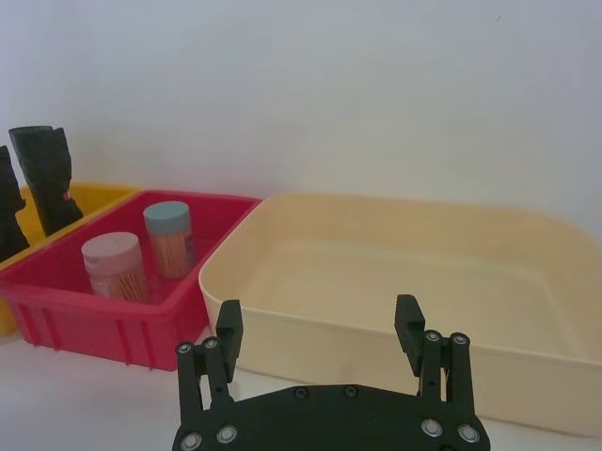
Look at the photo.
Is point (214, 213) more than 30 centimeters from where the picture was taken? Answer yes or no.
yes
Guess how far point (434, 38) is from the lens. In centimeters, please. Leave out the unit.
39.3
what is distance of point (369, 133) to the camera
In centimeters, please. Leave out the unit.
44.9
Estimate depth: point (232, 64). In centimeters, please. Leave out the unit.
45.0
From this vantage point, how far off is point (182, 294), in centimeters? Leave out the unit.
30.0
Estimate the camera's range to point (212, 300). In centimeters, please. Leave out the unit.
28.6
